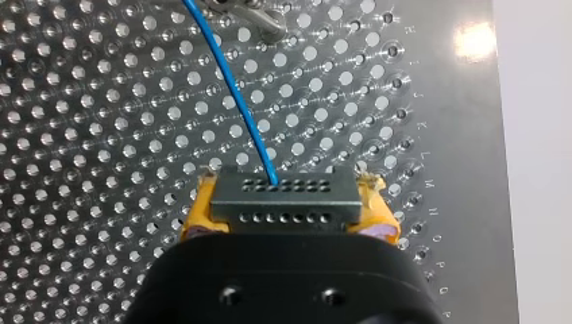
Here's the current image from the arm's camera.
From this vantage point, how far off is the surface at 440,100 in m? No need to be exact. approx. 0.26 m
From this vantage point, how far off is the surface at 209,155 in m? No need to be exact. approx. 0.29 m
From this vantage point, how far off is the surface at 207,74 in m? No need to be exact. approx. 0.27 m
